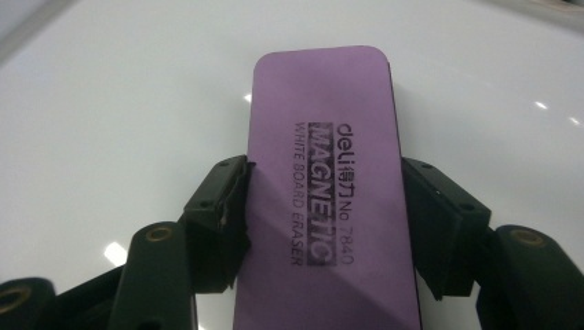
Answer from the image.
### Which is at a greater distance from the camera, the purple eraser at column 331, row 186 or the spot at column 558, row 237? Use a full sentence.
From the camera's viewpoint, the farther of the purple eraser at column 331, row 186 and the spot at column 558, row 237 is the spot at column 558, row 237.

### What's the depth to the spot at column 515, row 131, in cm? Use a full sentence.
From the lens, the spot at column 515, row 131 is about 12.2 centimeters away.

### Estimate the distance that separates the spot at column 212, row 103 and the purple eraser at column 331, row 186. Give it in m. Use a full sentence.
The straight-line distance between the spot at column 212, row 103 and the purple eraser at column 331, row 186 is 0.088 meters.

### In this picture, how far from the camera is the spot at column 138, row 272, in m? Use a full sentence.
The range from the camera to the spot at column 138, row 272 is 0.053 meters.

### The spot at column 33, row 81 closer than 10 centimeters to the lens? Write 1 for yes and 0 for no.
0

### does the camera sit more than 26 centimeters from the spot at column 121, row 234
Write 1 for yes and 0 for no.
0

